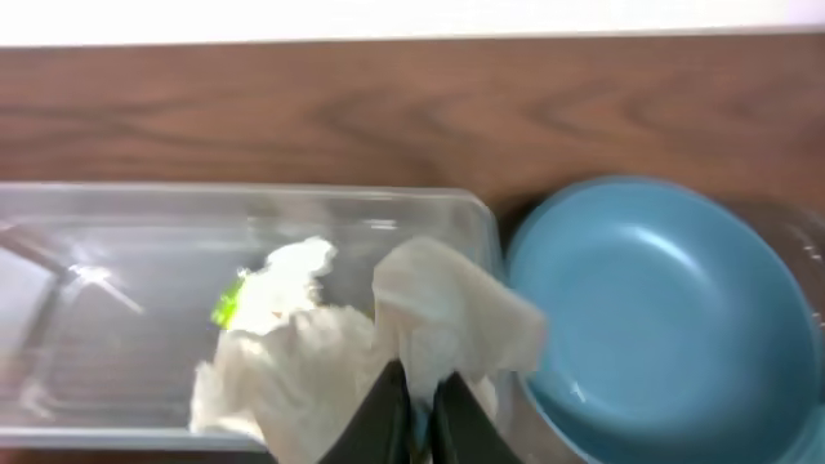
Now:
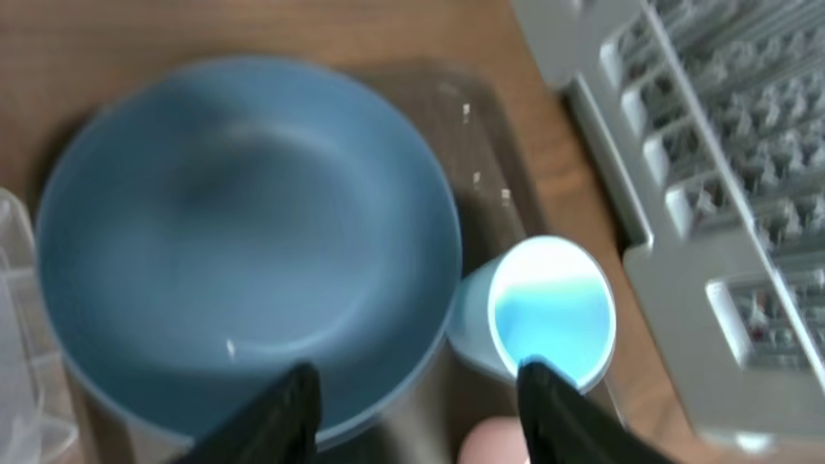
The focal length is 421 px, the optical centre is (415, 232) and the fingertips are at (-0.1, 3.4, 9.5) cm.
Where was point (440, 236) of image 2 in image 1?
[789, 360]
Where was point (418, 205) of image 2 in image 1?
[768, 324]
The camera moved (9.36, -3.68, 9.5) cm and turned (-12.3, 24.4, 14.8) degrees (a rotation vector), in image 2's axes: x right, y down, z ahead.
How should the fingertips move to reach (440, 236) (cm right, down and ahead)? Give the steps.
Match in image 1: (789, 360)
Lens distortion: small
Without the rotation = (789, 360) rotated by (12.3, -24.4, -14.8) degrees = (547, 193)
Disparity in x = 547 − 440 = 107 px
Pixels from centre = 547 − 415 = 132 px
Depth = (focal length × move right − pixels from centre × move ahead) / disparity = (421 × 9.36 − 132 × 9.5) / 107 = (3940.56 − 1254) / 107 = 2686.56 / 107 = 25.1 cm
Right of the camera = (x − centre x) × depth / focal length = (440 − 415) × 25.1 / 421 = 1.5 cm
Down from the camera = (y − centre y) × depth / focal length = (236 − 232) × 25.1 / 421 = 0.2 cm
From the fingertips = (right, down, depth) − fingertips = (1.5, 0.2, 25.1) − (-0.1, 3.4, 9.5) = (1.6, -3.2, 15.6) cm
Between the fingers? no
